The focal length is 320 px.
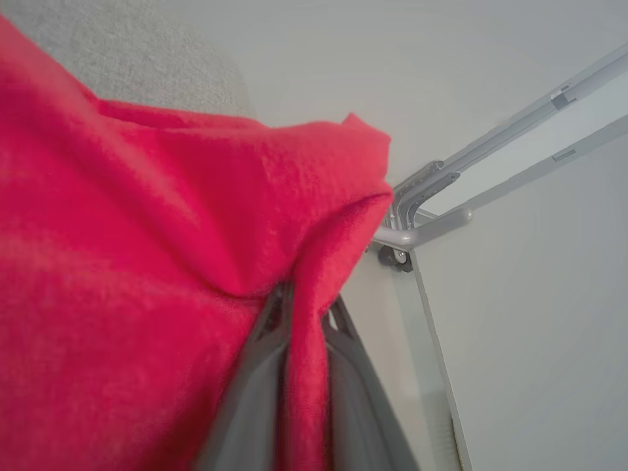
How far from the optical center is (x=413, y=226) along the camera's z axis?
0.882 meters

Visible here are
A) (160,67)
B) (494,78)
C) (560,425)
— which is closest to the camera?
(160,67)

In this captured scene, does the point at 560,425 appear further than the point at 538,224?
No

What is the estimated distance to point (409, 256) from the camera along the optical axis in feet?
2.707

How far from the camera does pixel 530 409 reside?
543mm

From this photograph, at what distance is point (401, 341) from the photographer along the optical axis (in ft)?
2.460

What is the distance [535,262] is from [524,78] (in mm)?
335

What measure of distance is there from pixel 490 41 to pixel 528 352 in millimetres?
531

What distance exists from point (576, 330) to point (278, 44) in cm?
66.6

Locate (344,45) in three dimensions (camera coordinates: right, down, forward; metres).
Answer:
(0.047, -0.299, 0.535)

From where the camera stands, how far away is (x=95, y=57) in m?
0.161

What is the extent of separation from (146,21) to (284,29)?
1.151 ft

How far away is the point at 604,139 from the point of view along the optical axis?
1.837 ft

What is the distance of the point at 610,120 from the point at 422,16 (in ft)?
1.369

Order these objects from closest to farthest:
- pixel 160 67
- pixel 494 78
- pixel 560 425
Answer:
pixel 160 67, pixel 560 425, pixel 494 78

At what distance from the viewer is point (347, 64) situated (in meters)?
0.562

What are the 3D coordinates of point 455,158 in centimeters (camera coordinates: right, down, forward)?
(32.0, -17.3, 76.4)

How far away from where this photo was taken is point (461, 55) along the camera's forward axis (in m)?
0.565

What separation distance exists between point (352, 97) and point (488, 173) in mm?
412

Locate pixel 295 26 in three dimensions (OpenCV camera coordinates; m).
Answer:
(-0.029, -0.310, 0.502)

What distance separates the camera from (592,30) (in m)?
0.545
